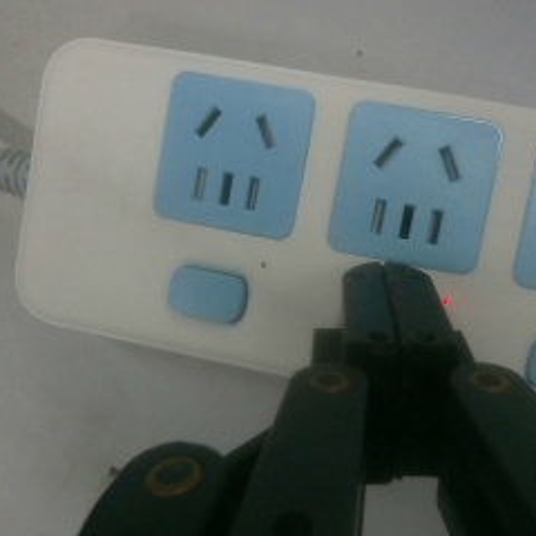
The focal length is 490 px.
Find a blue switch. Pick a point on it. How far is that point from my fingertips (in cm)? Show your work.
Where the fingertips would meet: at (377, 296), depth ≈ 11.2 cm
Blue switch: at (206, 291), depth ≈ 11.2 cm
Ahead = object depth - fingertip depth = 11.2 - 11.2 = 0.0 cm
Right of the fingertips ≈ -3.9 cm
Down from the fingertips ≈ -0.1 cm
Distance = √(ahead² + right² + down²) = √(0.0² + (-3.9)² + (-0.1)²) = 3.9 cm
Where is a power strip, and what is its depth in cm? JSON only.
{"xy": [235, 175], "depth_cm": 11.1}
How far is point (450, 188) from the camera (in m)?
0.107
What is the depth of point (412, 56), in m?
0.135
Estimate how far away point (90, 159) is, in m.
0.114
